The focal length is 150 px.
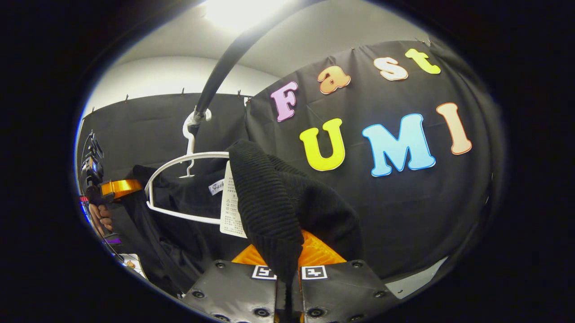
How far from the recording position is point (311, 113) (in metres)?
0.874

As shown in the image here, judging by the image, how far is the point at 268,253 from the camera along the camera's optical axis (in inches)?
2.84

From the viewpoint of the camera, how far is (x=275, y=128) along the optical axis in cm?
107.6

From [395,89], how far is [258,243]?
88.5cm

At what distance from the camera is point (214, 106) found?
118.4 cm

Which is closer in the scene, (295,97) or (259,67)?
(295,97)

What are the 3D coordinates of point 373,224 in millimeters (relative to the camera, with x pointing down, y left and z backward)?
(369, -454, -615)

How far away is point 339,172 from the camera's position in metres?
0.765

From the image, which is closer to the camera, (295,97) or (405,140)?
(405,140)

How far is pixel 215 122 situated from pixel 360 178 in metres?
1.281

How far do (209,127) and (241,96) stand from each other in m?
0.524

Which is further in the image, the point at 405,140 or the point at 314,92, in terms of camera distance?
the point at 314,92

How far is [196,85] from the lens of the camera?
1.625 metres

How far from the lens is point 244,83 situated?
7.359 feet

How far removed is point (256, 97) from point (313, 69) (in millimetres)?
630

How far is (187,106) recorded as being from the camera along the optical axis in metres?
1.190

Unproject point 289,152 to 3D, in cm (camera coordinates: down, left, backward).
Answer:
(-9.8, -0.5, -99.9)

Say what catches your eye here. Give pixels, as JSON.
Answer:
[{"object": "hanger", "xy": [179, 164]}, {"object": "garment", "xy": [264, 202]}, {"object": "white label", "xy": [231, 206]}]
